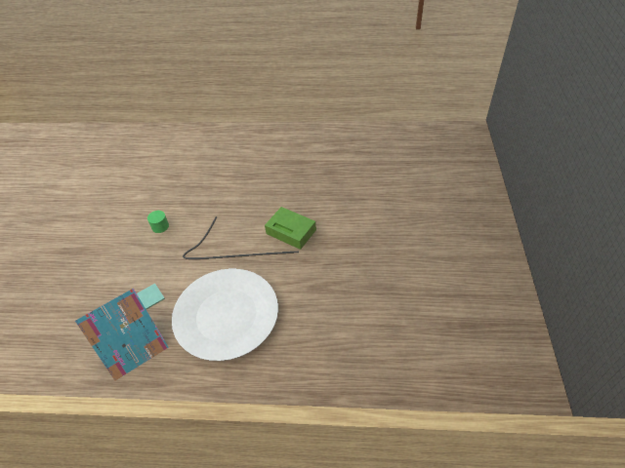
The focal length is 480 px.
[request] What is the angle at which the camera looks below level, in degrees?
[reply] 49°
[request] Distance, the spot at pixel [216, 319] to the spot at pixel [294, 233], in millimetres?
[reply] 250 mm
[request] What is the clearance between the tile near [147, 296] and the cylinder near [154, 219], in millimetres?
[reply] 147 mm
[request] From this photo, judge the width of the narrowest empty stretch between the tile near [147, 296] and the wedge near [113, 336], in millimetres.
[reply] 31 mm
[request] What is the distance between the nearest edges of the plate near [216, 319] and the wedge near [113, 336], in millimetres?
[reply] 20 mm
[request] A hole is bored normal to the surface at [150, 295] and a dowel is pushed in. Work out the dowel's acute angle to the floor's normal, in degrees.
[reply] 0°
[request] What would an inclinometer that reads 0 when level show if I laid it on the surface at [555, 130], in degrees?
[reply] 90°
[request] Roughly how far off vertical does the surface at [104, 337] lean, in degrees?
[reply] 33°
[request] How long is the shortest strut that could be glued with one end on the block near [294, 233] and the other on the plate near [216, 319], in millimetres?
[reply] 111 mm
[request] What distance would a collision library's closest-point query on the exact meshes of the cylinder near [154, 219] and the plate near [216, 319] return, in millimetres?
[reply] 184 mm
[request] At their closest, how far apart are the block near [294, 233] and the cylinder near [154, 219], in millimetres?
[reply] 233 mm
